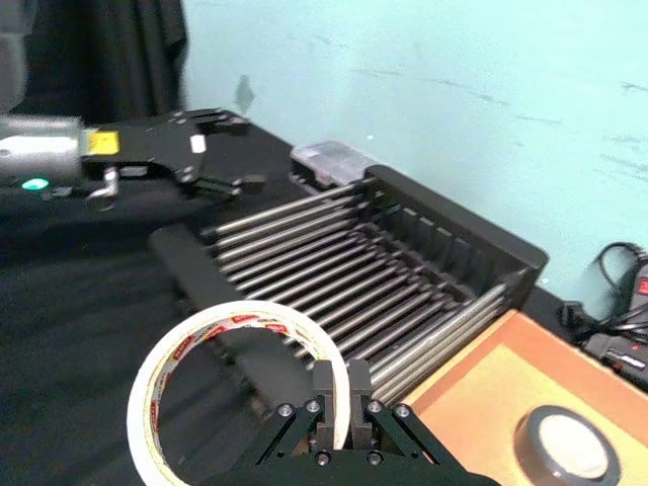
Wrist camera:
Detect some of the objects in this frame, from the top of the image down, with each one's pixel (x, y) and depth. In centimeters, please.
black roller rack: [401, 275], 42.6 cm
black power strip: [620, 341], 34.9 cm
orange box: [475, 404], 32.1 cm
black tape roll: [541, 468], 26.3 cm

